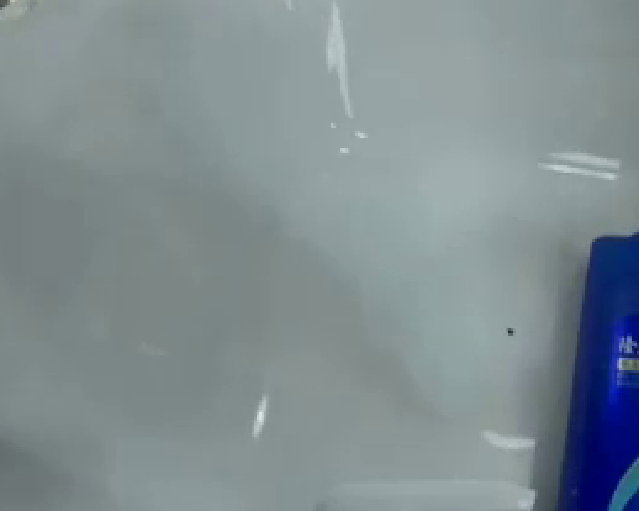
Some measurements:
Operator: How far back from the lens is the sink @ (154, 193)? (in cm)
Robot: 18.8 cm.
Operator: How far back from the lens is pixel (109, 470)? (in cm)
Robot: 14.5 cm.
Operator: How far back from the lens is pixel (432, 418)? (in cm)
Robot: 11.6 cm.
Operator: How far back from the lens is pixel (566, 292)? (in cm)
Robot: 12.5 cm.
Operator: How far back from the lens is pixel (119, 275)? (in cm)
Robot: 17.5 cm.
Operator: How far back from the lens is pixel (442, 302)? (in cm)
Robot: 13.8 cm.
